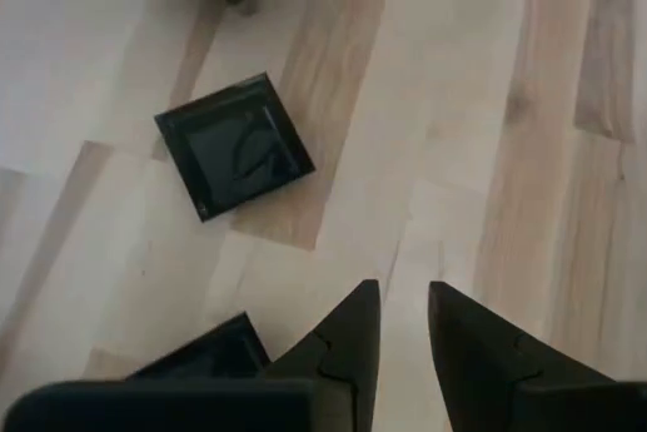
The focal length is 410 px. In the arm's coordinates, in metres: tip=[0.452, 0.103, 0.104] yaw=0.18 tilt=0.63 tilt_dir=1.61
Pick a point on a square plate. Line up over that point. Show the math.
Square plate: pixel (235, 145)
Where the gripper would land: (365, 316)
Gap right in the picture: about -0.071 m
Gap up in the picture: about 0.087 m
Picture right, in the arm's axes = (cos(yaw), sin(yaw)) = (cos(0.18), sin(0.18)) = (0.984, 0.179)
Picture up, in the arm's axes = (-sin(yaw), cos(yaw)) = (-0.179, 0.984)
Move = gap right * picture right + gap up * picture up = -0.071 * (0.984, 0.179) + 0.087 * (-0.179, 0.984) = (-0.085, 0.073) m
Target = tip + move = (0.452, 0.103) + (-0.085, 0.073) = (0.367, 0.176) m
Length of the move = sqrt((-0.085)^2 + 0.073^2) = 0.112 m
Lined up to begin with (within 0.02 m)? 0.112 >= 0.02, so no
